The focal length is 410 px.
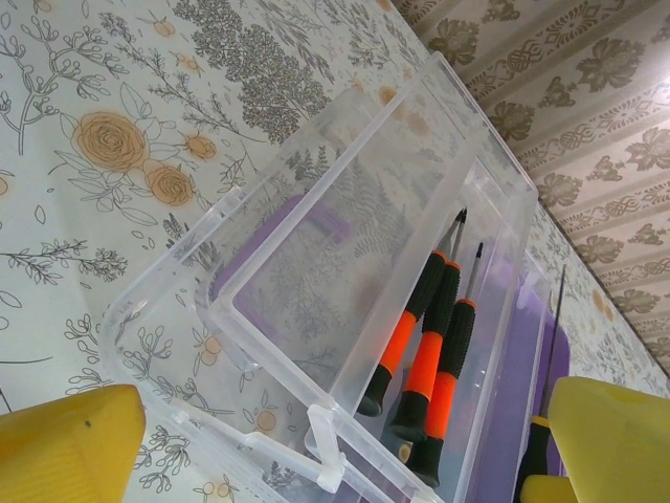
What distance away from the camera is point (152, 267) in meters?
0.24

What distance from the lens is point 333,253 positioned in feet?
1.07

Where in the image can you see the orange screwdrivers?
[424,362]

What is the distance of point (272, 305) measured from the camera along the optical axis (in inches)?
10.93

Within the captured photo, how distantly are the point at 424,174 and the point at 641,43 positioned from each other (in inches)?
12.38

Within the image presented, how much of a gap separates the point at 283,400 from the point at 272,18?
327 millimetres

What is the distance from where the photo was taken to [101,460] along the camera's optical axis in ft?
0.26

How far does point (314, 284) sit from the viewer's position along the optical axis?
1.002 feet

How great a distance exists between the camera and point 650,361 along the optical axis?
2.484 ft

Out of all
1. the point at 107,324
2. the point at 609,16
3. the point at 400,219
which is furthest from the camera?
the point at 609,16

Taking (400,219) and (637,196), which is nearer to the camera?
(400,219)

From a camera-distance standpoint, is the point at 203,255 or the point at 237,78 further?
the point at 237,78

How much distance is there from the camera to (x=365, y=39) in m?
0.46

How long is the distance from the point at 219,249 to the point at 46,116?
0.392 feet

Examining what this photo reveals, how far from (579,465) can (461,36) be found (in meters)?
0.59

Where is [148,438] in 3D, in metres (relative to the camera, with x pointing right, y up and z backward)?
(-0.099, -0.096, -0.209)

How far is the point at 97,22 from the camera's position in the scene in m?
0.26

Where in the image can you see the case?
(345,178)

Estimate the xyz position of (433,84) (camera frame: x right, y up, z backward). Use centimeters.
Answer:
(12.4, 21.7, -52.6)
